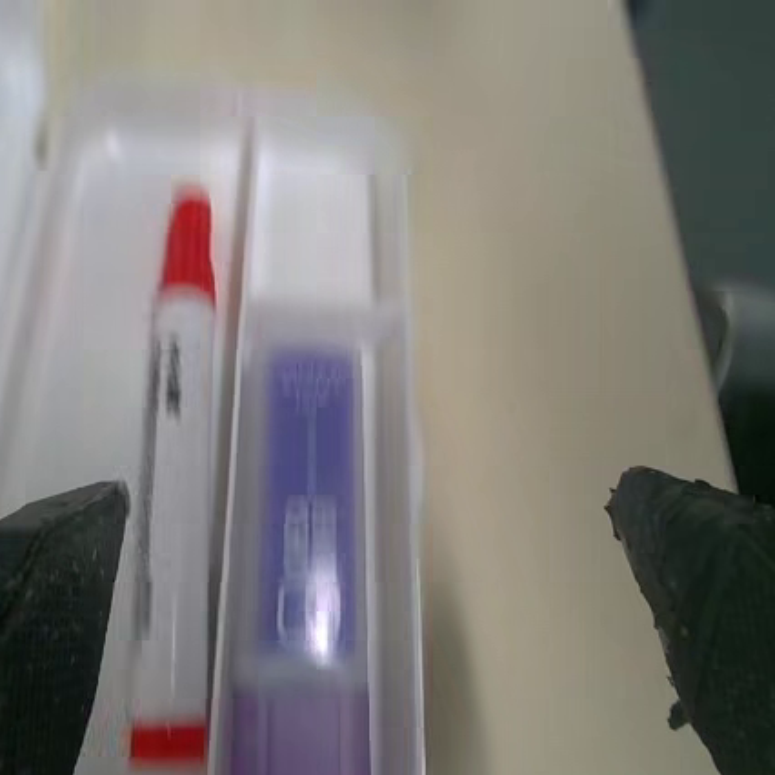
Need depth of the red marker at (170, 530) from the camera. 15.2 cm.
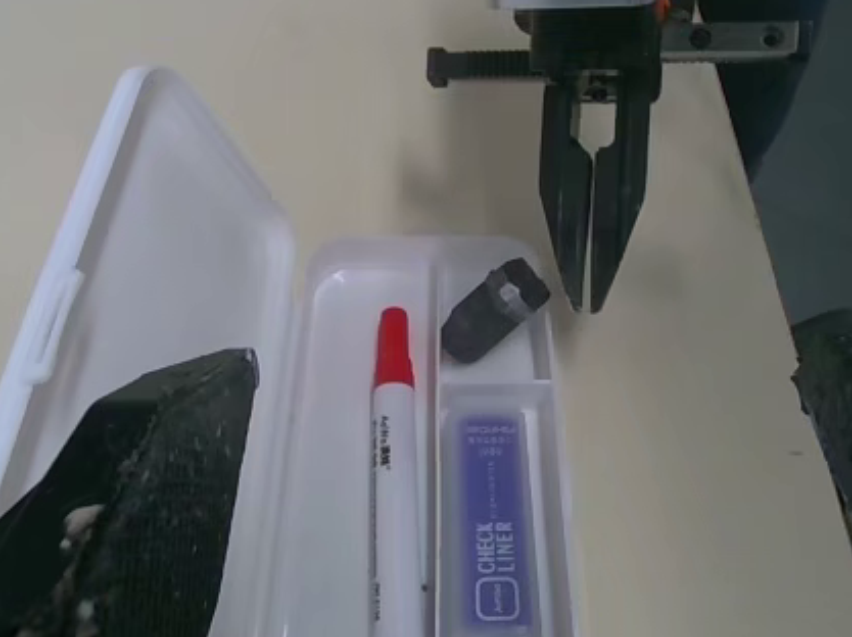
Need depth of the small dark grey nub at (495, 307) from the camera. 27.4 cm.
